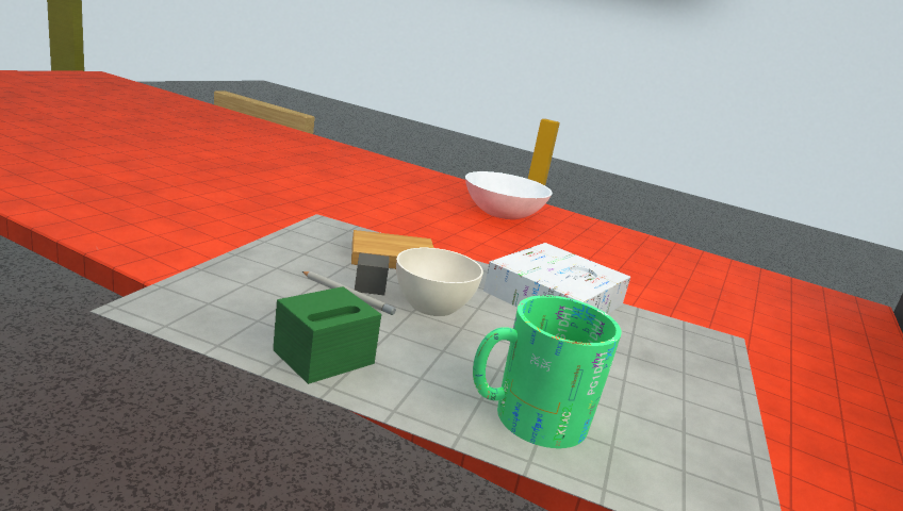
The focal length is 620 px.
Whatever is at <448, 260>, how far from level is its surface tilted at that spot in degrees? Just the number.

81

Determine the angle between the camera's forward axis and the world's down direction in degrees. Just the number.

69

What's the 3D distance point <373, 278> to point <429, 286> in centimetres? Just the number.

8.1

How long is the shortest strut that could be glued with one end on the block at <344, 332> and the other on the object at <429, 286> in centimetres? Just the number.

8.1

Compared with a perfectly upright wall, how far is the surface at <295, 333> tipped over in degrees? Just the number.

0

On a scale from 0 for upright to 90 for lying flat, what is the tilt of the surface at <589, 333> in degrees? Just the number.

1

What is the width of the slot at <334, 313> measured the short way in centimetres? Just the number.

1.3

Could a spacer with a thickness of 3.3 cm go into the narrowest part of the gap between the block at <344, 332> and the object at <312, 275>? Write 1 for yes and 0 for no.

1

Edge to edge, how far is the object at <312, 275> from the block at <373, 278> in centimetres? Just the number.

0.7

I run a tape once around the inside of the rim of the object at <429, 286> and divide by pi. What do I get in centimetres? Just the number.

8.9

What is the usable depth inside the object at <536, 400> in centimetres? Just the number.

8.6

